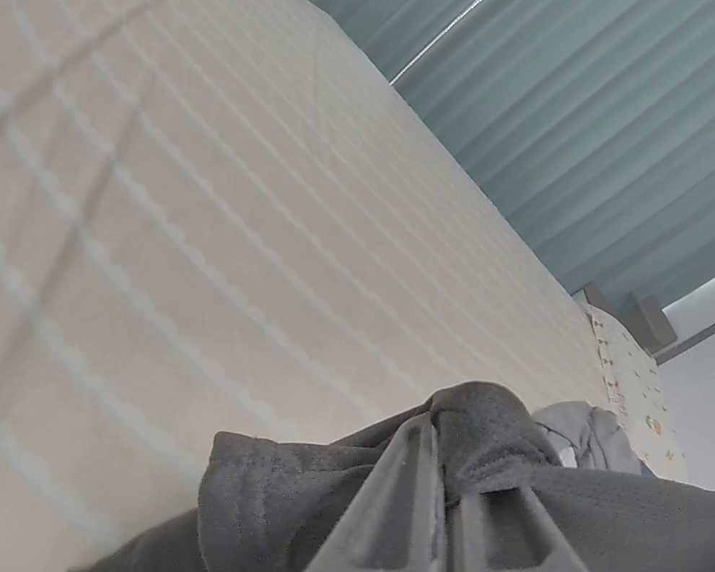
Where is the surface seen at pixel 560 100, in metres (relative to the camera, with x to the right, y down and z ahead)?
(0.782, -0.727, 1.210)

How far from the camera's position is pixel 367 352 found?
46.3 cm

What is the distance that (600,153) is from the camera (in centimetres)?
125.0

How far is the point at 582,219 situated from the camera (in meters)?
1.427

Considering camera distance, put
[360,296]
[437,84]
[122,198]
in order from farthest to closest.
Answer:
[437,84]
[360,296]
[122,198]

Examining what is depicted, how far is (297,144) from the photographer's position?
59.1cm

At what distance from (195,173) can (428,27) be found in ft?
4.278

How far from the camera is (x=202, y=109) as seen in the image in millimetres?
471

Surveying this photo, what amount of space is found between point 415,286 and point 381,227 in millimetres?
117

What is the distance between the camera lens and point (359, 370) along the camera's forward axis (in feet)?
1.440

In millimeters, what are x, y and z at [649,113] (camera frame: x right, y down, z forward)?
(1139, -667, 1082)

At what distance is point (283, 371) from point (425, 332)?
10.14 inches

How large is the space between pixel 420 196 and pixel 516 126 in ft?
2.737

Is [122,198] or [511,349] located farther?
[511,349]

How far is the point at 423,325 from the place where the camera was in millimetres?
571

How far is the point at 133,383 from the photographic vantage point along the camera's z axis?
0.911 ft

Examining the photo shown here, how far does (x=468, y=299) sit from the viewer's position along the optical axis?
71.2 centimetres

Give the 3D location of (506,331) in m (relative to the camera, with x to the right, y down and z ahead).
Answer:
(0.310, 0.104, 0.755)

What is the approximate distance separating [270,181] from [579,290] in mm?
1647

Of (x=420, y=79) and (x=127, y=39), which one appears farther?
(x=420, y=79)

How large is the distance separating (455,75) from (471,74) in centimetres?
6.6

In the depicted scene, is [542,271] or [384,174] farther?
[542,271]

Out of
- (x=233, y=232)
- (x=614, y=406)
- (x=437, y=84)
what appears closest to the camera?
(x=233, y=232)
